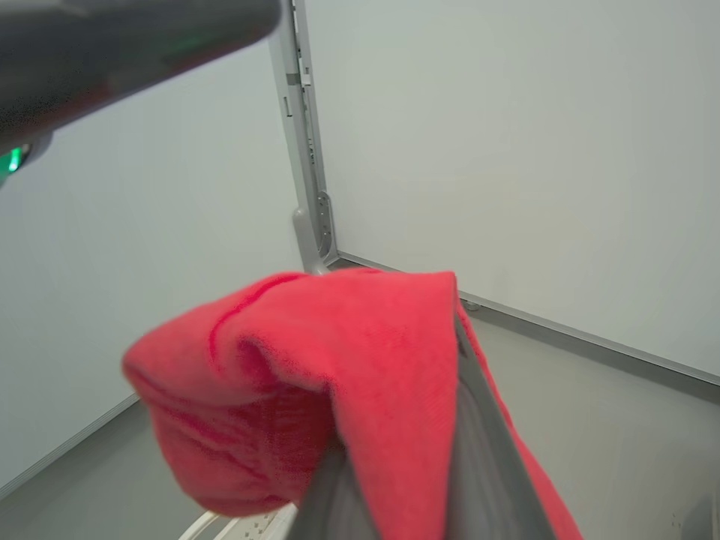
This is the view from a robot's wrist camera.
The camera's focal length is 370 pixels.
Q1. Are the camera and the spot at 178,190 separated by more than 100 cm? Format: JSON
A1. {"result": false}

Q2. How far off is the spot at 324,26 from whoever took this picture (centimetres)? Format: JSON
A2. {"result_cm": 76.2}

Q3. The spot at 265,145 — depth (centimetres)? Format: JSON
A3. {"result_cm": 76.3}

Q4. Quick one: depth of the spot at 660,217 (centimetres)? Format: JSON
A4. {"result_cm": 53.0}

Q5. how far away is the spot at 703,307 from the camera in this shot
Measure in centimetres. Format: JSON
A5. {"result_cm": 53.6}

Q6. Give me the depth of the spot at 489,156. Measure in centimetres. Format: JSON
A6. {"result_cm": 66.9}

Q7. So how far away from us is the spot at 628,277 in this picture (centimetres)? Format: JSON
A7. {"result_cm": 59.7}

